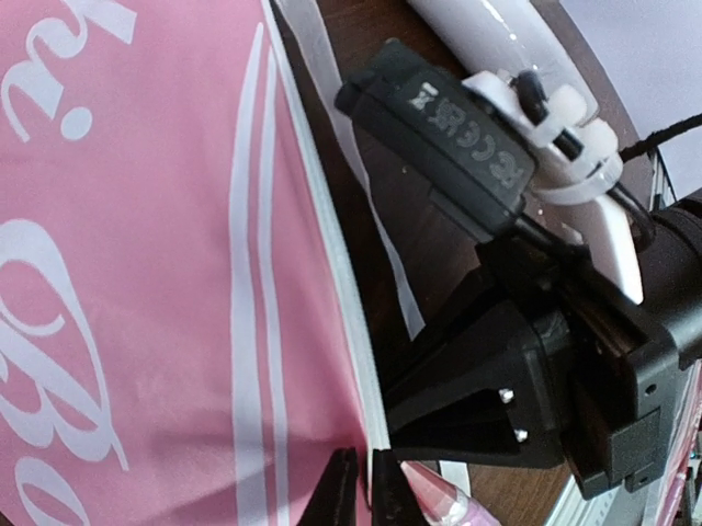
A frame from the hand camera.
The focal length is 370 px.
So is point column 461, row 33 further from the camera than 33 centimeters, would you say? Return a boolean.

False

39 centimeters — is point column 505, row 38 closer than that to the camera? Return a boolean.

True

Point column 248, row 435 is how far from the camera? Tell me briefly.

Point column 248, row 435 sits about 11 centimeters away.

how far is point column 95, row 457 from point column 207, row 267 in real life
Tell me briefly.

That's roughly 7 centimeters.

